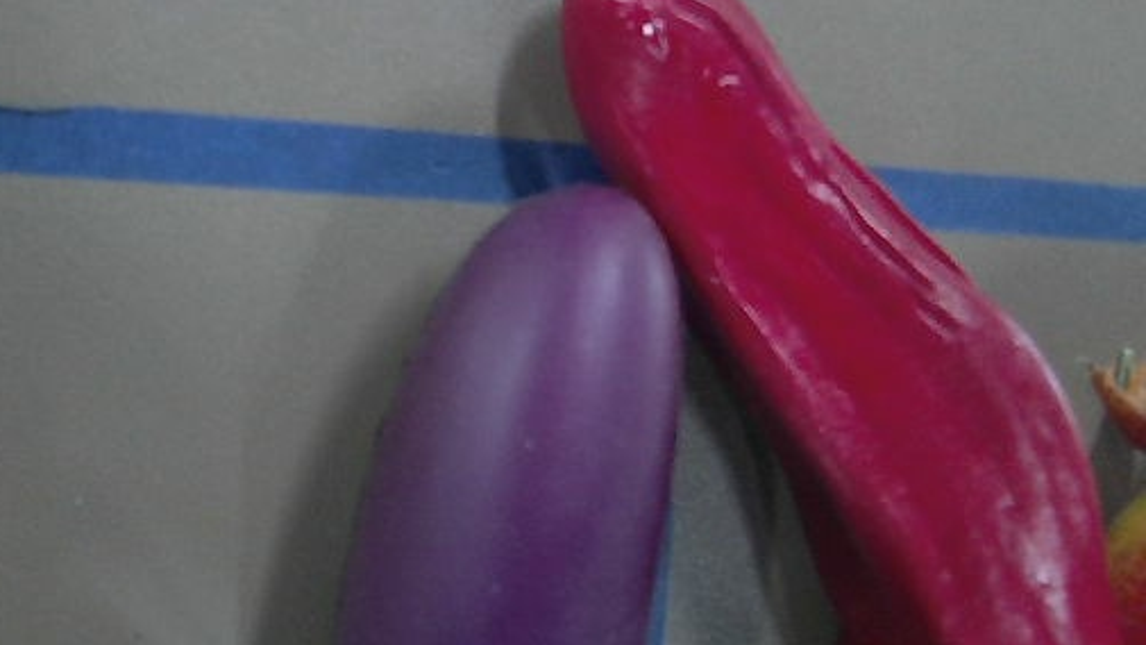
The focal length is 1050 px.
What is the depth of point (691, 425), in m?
0.17
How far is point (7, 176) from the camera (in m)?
0.14
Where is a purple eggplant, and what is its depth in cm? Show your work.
Pixel: (513, 509)
Edges: (366, 494), (661, 532)
Span in the image = √((661 - 366)² + (532 - 494)²) = 297 px
True span ≈ 3.9 cm
Distance from the camera = focal length · true span / span in the image = 1050 · 3.9 / 297 = 13.8 cm
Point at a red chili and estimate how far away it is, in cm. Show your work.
Pixel: (915, 419)
Edges: (761, 418), (999, 309)
Span in the image = √((999 - 761)² + (418 - 309)²) = 262 px
True span ≈ 3.5 cm
Distance from the camera = focal length · true span / span in the image = 1050 · 3.5 / 262 = 14.0 cm
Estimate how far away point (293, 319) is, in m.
0.15
